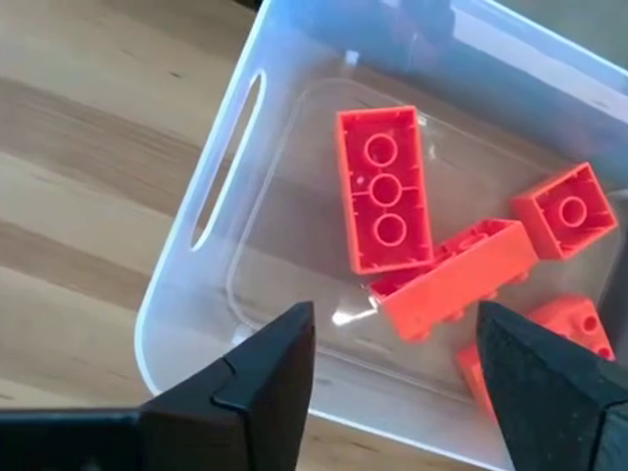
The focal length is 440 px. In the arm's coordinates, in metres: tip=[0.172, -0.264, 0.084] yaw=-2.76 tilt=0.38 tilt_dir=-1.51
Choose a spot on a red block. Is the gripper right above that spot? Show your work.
Red block: at (391, 245)
Going straight down, the gripper lands at: (354, 284)
Gap right in the picture ≈ 0.011 m
Gap up in the picture ≈ 0.018 m
Picture right, in the arm's axes = (cos(yaw), sin(yaw)) = (cos(-2.76), sin(-2.76)) = (-0.928, -0.372)
Picture up, in the arm's axes = (-sin(yaw), cos(yaw)) = (0.372, -0.928)
Move = gap right * picture right + gap up * picture up = 0.011 * (-0.928, -0.372) + 0.018 * (0.372, -0.928) = (-0.004, -0.021) m
New position = tip + move = (0.172, -0.264) + (-0.004, -0.021) = (0.168, -0.285) m
Length of the move = sqrt((-0.004)^2 + (-0.021)^2) = 0.021 m
Lined up (within 0.02 m)? 0.021 >= 0.02, so no
